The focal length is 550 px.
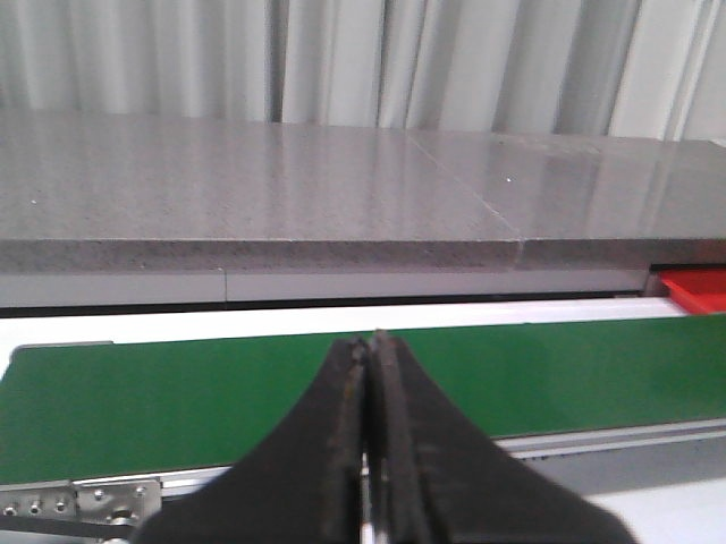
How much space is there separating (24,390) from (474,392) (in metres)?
0.352

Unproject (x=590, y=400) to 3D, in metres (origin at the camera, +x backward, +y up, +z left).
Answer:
(-0.468, -0.128, -0.189)

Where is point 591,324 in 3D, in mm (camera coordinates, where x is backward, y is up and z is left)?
(-579, -81, -236)

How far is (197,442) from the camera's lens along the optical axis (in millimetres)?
391

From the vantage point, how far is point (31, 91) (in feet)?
3.684

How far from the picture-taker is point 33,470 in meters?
0.358

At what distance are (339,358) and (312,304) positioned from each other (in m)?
0.609

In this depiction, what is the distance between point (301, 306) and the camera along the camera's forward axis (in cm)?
71.1

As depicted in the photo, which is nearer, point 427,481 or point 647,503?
point 427,481

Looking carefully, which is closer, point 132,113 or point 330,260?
point 330,260

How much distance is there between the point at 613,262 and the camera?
76.2cm

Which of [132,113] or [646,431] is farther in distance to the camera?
[132,113]

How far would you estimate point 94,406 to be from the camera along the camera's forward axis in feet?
1.367

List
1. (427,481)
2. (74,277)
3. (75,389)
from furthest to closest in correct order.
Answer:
(74,277) > (75,389) > (427,481)

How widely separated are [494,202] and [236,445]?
0.580 metres

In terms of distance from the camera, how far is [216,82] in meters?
1.223

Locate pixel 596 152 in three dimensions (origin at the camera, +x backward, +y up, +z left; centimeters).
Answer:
(-122.7, 20.7, -50.8)

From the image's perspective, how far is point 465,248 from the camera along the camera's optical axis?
708 millimetres

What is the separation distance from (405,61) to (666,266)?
714mm

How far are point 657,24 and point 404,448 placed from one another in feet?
5.040

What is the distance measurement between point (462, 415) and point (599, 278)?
770 millimetres

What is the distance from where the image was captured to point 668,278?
0.804 metres

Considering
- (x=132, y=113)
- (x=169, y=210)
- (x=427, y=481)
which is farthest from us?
(x=132, y=113)
